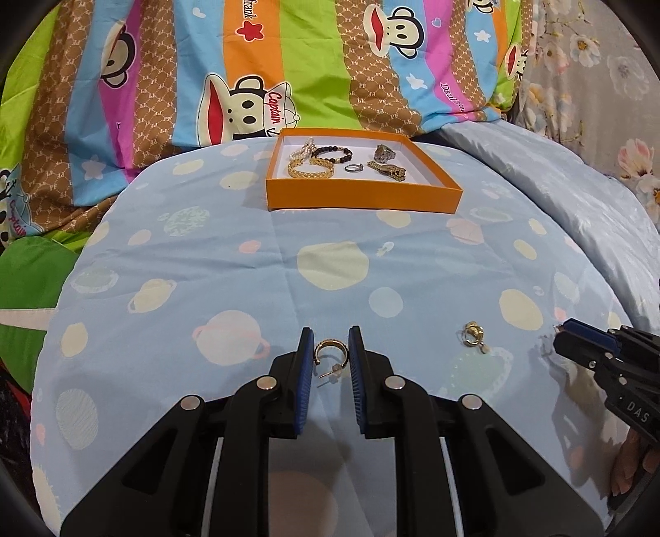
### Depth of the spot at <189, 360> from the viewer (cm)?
13.1

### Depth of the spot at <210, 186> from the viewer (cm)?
27.4

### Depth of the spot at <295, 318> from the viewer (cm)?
16.0

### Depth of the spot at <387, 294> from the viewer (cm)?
17.7

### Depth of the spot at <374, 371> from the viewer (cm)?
8.7

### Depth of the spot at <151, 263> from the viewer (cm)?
18.4

